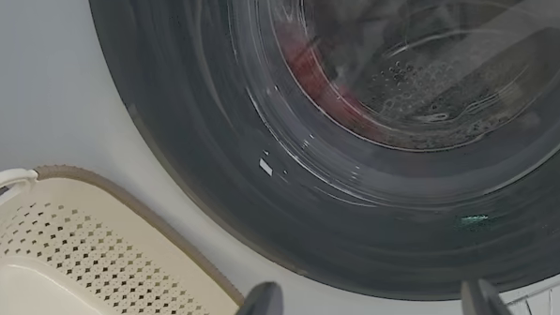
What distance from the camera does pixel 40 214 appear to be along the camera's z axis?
468 mm

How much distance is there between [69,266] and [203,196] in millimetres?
173

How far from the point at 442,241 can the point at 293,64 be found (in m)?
0.200

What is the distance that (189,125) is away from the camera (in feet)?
1.334

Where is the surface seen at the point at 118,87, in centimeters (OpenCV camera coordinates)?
(-12.6, -5.3, 41.1)

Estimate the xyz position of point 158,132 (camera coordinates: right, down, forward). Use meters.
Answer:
(-0.098, -0.018, 0.417)

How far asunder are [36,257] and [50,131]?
122 mm

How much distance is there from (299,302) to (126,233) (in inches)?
7.45

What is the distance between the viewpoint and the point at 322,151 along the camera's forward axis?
42.0 cm

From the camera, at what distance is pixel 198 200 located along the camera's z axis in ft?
1.435

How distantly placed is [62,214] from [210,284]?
0.501 ft

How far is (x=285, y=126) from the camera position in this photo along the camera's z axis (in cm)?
41.7

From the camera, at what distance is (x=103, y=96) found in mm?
429

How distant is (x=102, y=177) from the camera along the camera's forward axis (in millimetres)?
459

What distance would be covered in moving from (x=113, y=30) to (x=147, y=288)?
0.840ft

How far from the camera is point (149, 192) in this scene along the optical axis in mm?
462

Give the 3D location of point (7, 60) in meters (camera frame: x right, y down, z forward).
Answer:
(-0.223, -0.077, 0.441)

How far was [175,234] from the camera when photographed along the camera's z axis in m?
0.471
